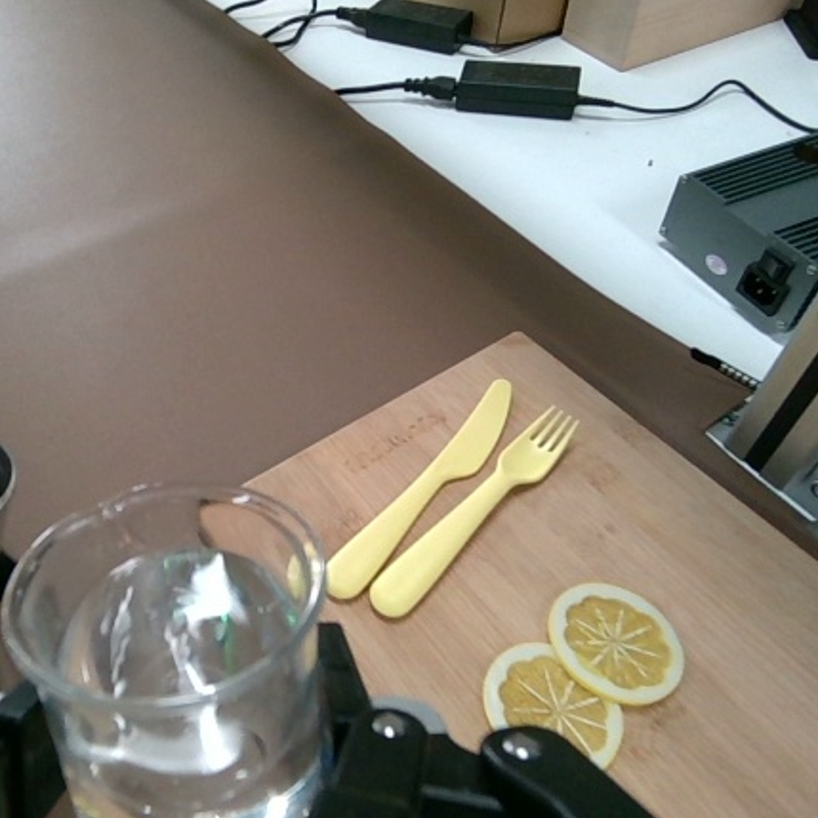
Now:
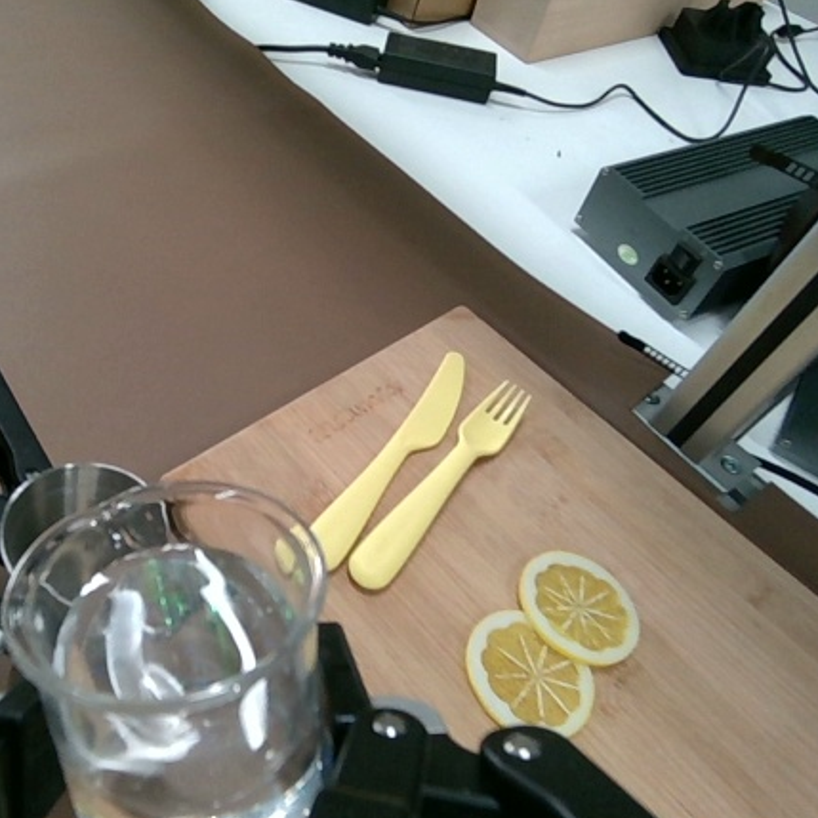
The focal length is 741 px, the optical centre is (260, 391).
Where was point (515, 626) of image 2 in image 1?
[540, 659]
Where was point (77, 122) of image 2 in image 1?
[161, 183]
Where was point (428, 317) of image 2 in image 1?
[481, 345]
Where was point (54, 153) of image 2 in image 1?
[138, 213]
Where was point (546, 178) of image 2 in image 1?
[631, 190]
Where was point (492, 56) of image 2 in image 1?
[576, 70]
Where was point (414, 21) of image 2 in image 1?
[499, 45]
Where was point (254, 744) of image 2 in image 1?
moved
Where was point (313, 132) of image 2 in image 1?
[384, 168]
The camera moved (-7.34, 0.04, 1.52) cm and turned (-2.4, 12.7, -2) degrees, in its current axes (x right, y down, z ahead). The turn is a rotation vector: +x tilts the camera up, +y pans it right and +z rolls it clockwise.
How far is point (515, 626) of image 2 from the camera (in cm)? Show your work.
Match in image 1: (540, 659)
Lens distortion: small
Corrected for the turn = (540, 659) rotated by (2.4, -12.7, 2) degrees = (353, 617)
Disparity in x = 353 − 515 = -162 px
Pixels from centre = 353 − 260 = 93 px
Depth = (focal length × move right − pixels from centre × move ahead) ÷ disparity = (741 × (-7.34) − 93 × 1.52) ÷ (-162) = (-5438.94 − 141.36) ÷ (-162) = -5580.3 ÷ (-162) = 34.4 cm
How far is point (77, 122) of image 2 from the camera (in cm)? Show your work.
Match in image 1: (161, 183)
Lens distortion: small
Corrected for the turn = (161, 183) rotated by (2.4, -12.7, 2) degrees = (-8, 130)
Disparity in x = -8 − 77 = -85 px
Pixels from centre = -8 − 260 = -268 px
Depth = (focal length × move right − pixels from centre × move ahead) ÷ disparity = (741 × (-7.34) − (-268) × 1.52) ÷ (-85) = (-5438.94 − (-407.36)) ÷ (-85) = -5031.58 ÷ (-85) = 59.2 cm
